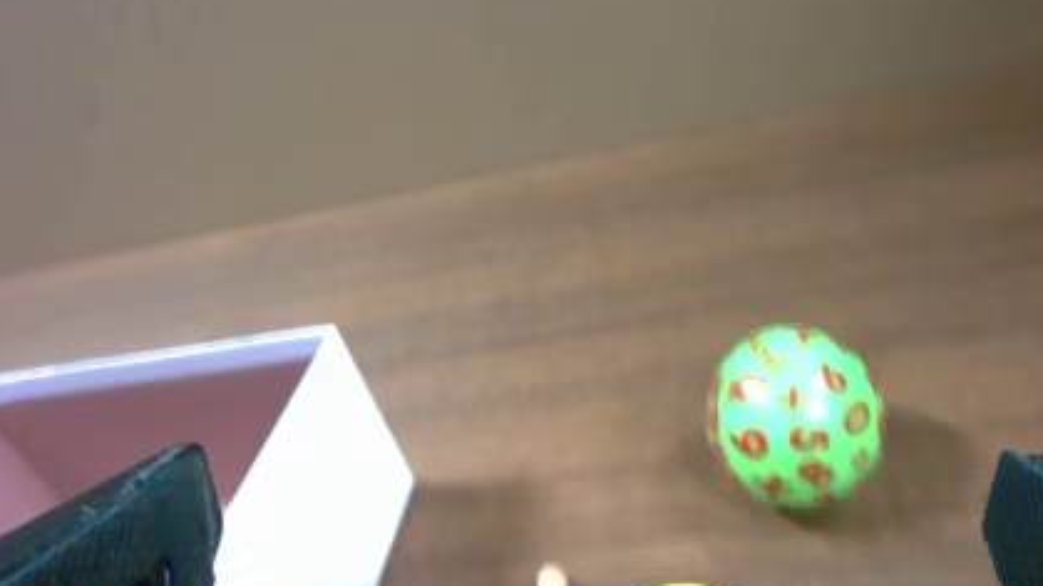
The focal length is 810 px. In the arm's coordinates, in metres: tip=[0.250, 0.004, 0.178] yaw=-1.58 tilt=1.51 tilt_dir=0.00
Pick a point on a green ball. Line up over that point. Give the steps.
Green ball: at (793, 396)
Where the gripper would land: below the picture
Gap right in the picture ≈ 0.031 m
Gap up in the picture ≈ 0.146 m
Picture right, in the arm's axes = (cos(yaw), sin(yaw)) = (cos(-1.58), sin(-1.58)) = (-0.009, -1.000)
Picture up, in the arm's axes = (-sin(yaw), cos(yaw)) = (1.000, -0.009)
Move = gap right × picture right + gap up × picture up = 0.031 × (-0.009, -1.000) + 0.146 × (1.000, -0.009) = (0.146, -0.032) m
Goal = tip + move = (0.250, 0.004) + (0.146, -0.032) = (0.396, -0.028) m
Length of the move = √(0.146² + (-0.032)²) = 0.149 m
Already lined up (within 0.02 m)? 0.149 ≥ 0.02, so no
